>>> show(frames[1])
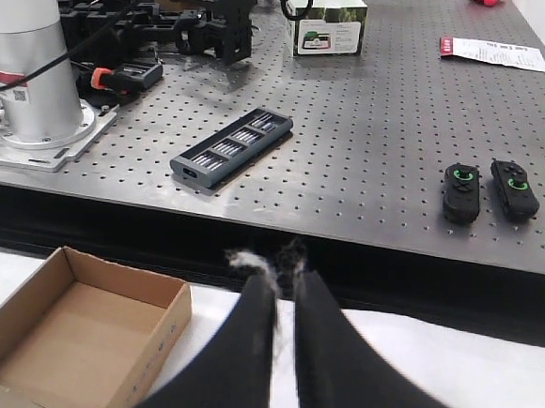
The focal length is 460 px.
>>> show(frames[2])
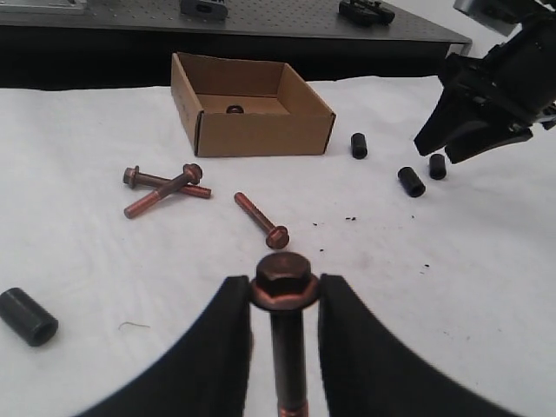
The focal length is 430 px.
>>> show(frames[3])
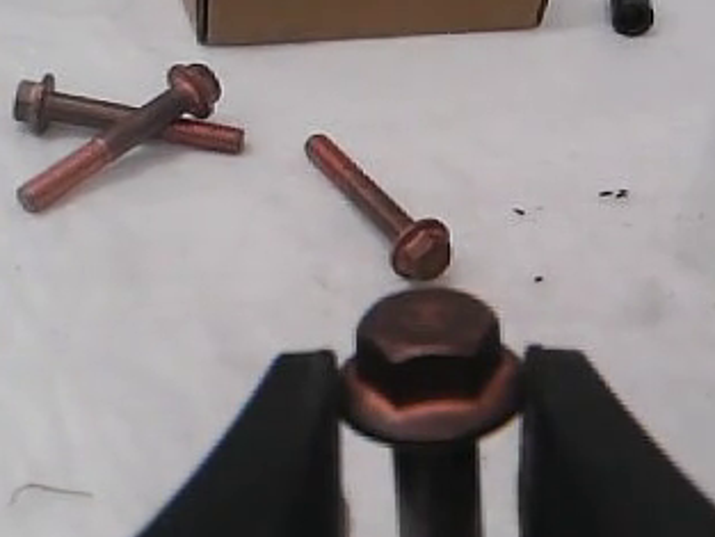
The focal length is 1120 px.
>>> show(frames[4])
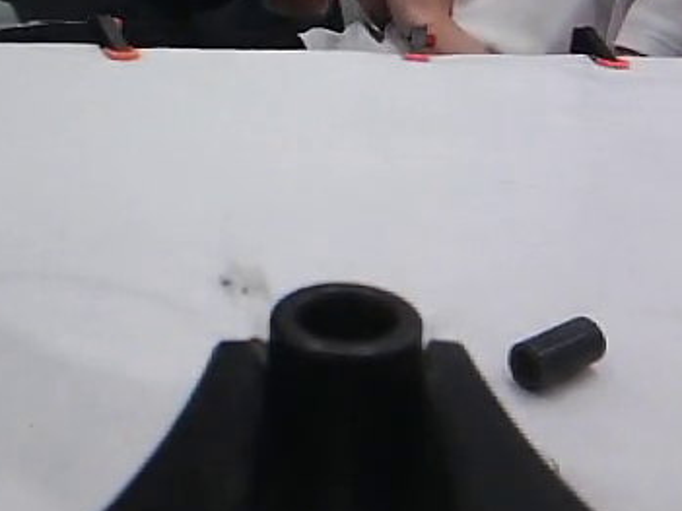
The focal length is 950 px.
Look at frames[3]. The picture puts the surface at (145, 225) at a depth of 13.5 inches.
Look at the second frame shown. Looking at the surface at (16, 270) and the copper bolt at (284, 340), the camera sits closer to the copper bolt at (284, 340).
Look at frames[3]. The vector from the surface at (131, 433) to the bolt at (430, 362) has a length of 7.5 inches.
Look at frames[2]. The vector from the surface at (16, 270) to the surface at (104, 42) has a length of 13.7 inches.
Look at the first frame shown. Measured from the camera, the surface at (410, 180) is 23.7 inches away.
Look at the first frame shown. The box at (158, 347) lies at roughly 16.8 inches from the camera.
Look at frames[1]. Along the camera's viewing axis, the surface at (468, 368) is 17.9 inches out.
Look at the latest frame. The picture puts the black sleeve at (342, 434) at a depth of 4.2 inches.
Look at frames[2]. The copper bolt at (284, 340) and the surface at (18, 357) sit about 7.4 inches from each other.
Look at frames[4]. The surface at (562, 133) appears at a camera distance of 20.9 inches.
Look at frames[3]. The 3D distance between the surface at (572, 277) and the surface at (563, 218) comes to 1.1 inches.
